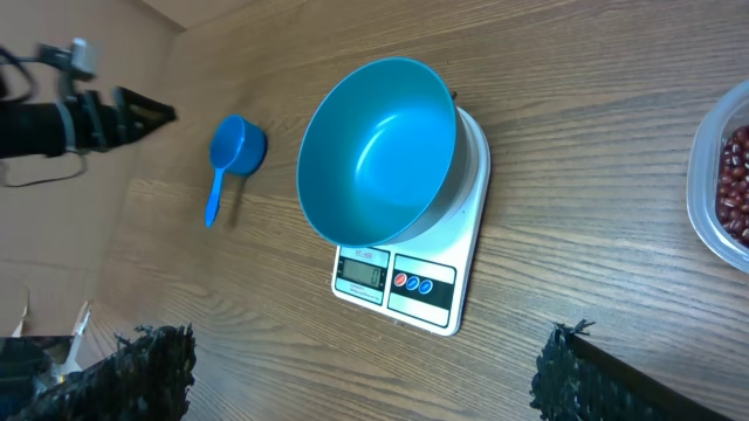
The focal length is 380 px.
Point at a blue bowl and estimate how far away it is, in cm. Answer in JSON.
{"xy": [378, 145], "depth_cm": 39.3}
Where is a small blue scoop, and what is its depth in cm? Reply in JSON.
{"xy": [240, 144], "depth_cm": 54.9}
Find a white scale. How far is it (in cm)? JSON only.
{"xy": [402, 278], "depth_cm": 36.7}
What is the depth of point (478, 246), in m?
0.348
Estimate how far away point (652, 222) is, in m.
0.274
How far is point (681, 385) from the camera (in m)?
0.245
